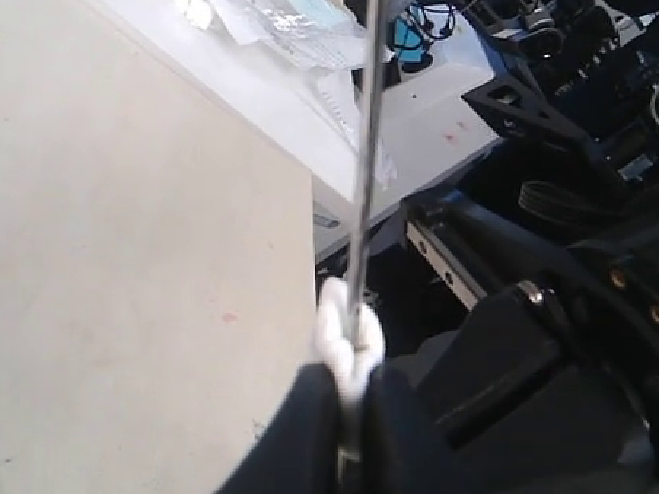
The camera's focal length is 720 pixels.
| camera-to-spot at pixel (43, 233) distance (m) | 0.41 |
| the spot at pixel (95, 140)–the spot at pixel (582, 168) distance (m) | 1.24 |
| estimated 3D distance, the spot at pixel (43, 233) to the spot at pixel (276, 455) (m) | 0.36 |
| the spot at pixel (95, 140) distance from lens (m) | 0.49 |
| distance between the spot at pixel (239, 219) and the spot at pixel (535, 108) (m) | 1.11 |
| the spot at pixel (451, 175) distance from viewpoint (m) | 1.68 |
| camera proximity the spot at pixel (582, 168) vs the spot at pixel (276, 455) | spot at pixel (276, 455) |
